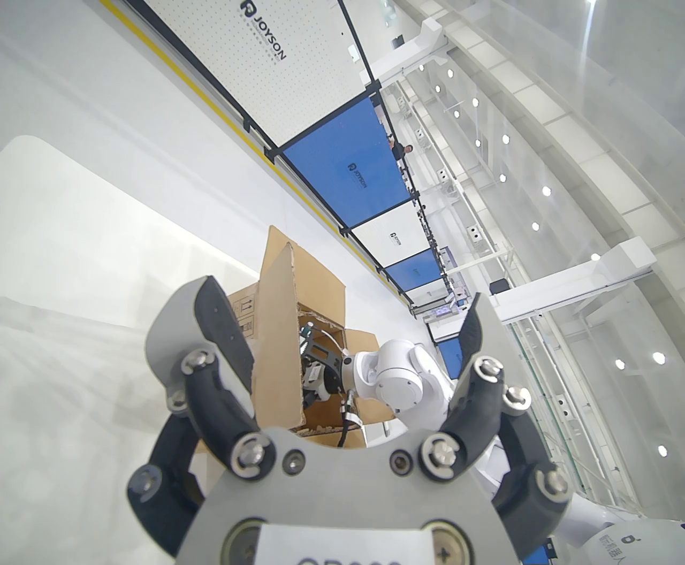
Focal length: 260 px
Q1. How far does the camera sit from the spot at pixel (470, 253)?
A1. roughly 6.96 meters

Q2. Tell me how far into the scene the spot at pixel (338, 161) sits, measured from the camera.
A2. roughly 2.64 meters

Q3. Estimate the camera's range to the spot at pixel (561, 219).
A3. roughly 5.56 meters

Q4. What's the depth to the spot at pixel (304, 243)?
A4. roughly 2.46 meters

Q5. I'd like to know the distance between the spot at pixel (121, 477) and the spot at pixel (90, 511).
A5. roughly 0.04 meters

